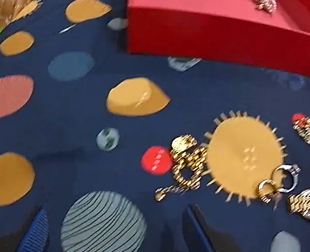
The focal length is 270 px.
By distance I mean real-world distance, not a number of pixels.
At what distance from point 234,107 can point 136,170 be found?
9.7cm

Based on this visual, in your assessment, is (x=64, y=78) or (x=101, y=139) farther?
(x=64, y=78)

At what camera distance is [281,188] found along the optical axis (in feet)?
0.55

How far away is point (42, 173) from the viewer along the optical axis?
152mm

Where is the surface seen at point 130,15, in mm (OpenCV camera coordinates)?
(-18, -90, 201)

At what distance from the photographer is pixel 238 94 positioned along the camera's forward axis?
21.5 centimetres

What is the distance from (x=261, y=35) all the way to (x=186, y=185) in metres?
0.15

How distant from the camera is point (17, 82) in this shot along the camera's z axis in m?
0.20

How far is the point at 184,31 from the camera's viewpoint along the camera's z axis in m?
0.21

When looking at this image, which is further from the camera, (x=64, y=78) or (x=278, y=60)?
(x=278, y=60)

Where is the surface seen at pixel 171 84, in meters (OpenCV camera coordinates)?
(0.014, -0.034, 0.214)

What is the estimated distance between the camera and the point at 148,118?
0.620 ft

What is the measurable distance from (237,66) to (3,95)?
0.687 ft

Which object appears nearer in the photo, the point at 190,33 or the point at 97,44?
the point at 190,33

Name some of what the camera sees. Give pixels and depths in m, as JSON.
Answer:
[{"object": "planet-print sheet", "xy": [70, 140], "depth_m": 0.170}, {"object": "tray", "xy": [220, 41], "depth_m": 0.222}]

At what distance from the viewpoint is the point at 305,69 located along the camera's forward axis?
0.787 feet

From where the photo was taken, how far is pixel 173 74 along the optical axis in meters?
0.22
